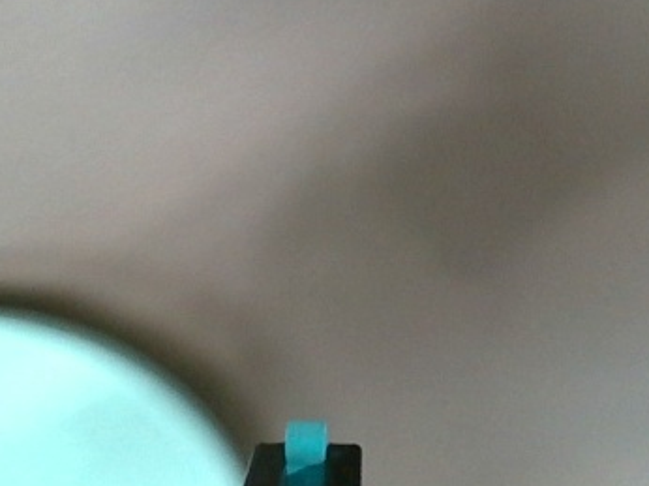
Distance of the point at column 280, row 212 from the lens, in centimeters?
~24.9 cm
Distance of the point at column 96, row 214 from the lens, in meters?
~0.253 m
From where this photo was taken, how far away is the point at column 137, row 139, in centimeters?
~23.9 cm
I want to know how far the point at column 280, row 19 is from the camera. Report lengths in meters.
~0.218 m
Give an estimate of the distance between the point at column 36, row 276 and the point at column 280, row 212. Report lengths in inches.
~3.7 in
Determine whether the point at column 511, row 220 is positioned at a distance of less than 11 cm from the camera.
no
